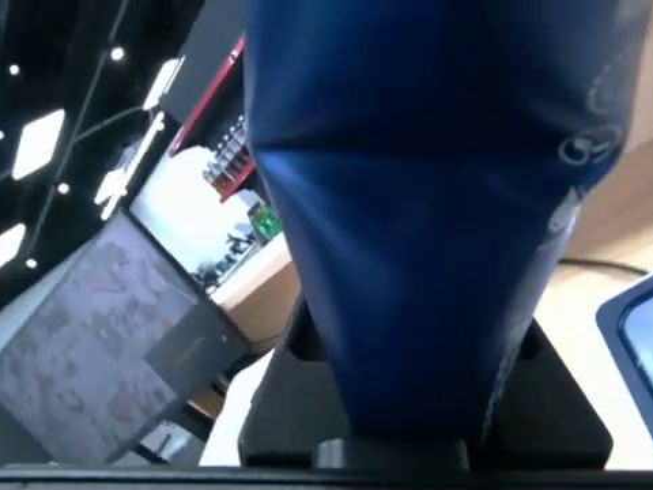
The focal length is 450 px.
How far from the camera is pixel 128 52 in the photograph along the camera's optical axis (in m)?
3.91

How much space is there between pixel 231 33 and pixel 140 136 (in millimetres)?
2999

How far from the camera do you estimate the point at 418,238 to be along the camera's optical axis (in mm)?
49

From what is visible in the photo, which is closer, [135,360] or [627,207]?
[627,207]

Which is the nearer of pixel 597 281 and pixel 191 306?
pixel 597 281

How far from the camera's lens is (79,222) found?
484.8 cm

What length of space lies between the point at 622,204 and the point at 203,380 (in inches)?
23.43

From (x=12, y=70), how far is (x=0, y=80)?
0.354 ft

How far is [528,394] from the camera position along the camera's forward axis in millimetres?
71

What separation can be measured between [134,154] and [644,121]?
4963 millimetres

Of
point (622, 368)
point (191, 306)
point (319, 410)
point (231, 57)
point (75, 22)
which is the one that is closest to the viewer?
point (319, 410)

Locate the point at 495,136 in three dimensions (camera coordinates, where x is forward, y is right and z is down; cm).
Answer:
(4.4, 1.7, -1.1)

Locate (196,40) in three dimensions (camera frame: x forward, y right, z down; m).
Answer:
(2.141, -0.601, -0.959)

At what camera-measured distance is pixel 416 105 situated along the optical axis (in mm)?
43

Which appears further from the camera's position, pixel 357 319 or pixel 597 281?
pixel 597 281

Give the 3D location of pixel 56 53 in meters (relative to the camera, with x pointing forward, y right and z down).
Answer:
(3.432, -1.962, -1.400)

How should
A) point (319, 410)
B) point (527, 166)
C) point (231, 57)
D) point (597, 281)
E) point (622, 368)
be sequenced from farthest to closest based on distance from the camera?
point (231, 57) > point (597, 281) > point (622, 368) > point (319, 410) > point (527, 166)

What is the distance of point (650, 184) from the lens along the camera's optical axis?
1.173 feet

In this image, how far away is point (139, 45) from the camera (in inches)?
155.56

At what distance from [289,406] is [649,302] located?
0.21 meters

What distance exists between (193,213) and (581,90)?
4.69 m

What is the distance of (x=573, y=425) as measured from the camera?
6.5 centimetres

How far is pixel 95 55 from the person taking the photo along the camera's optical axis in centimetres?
369.7
